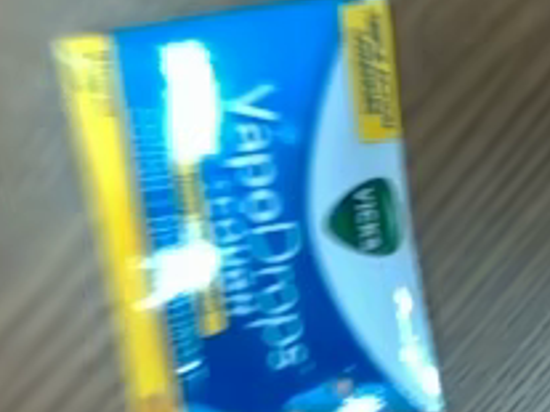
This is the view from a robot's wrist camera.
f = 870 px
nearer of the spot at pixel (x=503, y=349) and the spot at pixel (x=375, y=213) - the spot at pixel (x=375, y=213)
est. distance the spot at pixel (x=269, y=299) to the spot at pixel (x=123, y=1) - 3.6 inches
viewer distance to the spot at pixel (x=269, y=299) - 8.8 inches
